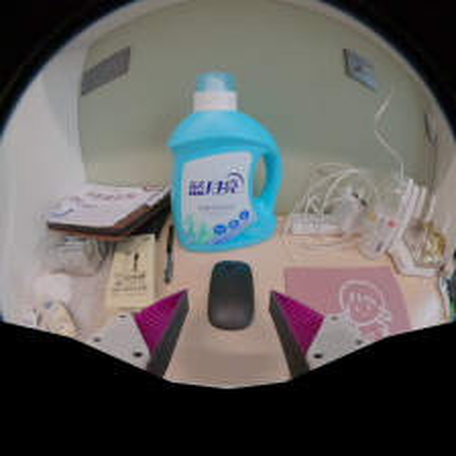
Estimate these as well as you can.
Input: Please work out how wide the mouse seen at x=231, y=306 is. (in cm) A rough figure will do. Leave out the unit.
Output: 5
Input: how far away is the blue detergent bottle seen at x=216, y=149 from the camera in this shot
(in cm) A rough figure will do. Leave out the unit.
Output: 21
